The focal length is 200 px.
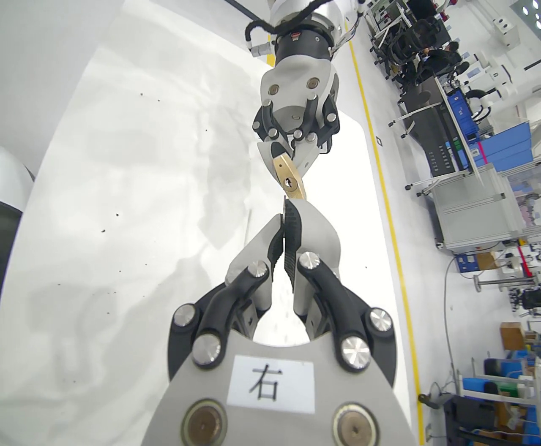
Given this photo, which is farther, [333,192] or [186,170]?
[333,192]

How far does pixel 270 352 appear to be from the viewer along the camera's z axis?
0.063m

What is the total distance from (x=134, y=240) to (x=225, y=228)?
4.21 inches

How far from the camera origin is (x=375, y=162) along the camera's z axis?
2.098m

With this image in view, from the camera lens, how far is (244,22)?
5.283 feet

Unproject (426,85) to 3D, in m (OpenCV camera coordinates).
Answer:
(2.180, -1.827, 2.716)

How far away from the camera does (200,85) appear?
32.4 centimetres

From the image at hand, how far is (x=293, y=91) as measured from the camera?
0.619 ft

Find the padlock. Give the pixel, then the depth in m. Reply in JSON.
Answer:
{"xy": [289, 179], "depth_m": 0.173}

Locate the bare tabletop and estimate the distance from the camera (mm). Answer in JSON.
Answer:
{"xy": [126, 190], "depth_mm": 223}

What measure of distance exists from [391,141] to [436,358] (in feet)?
7.765

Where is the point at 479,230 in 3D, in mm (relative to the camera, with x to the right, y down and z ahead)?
(2252, 181, 2074)

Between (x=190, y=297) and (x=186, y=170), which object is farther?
(x=186, y=170)

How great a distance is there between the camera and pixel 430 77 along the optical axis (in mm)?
2694

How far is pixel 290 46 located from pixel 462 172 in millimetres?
2753

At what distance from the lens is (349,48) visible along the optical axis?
2.763 metres

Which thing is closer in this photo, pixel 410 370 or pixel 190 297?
pixel 190 297

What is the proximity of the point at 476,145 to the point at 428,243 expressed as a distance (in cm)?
123.4

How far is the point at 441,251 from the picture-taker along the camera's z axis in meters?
2.391
